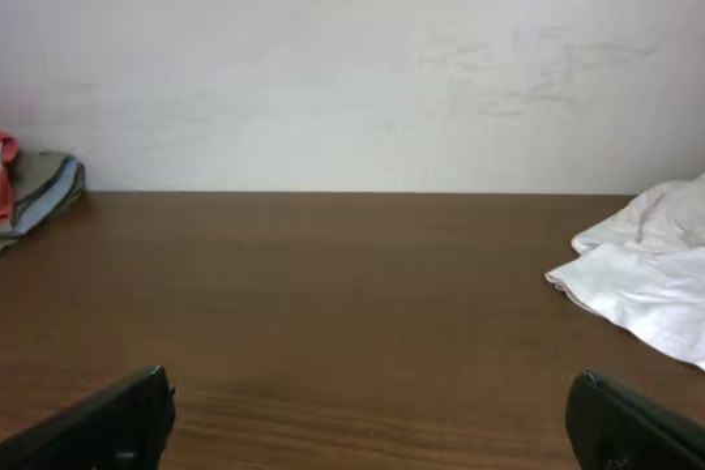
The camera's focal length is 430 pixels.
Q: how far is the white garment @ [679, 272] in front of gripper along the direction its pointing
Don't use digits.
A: Twenty-eight centimetres
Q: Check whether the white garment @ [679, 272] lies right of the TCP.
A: Yes
